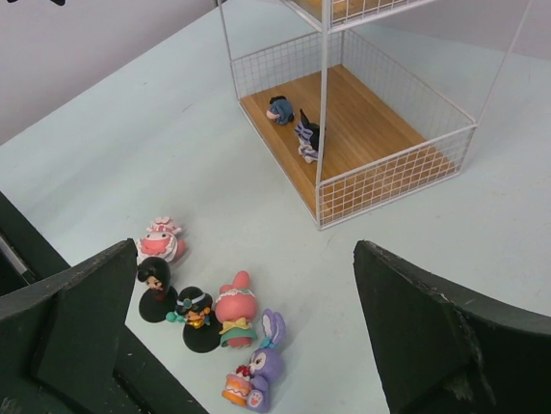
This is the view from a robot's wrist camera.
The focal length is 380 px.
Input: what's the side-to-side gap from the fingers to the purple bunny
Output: 0.019 m to the right
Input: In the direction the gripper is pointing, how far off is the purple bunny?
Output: 0.018 m
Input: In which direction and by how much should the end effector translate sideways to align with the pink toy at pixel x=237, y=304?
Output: 0.008 m to the left
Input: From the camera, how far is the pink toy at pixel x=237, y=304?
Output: 0.373 m
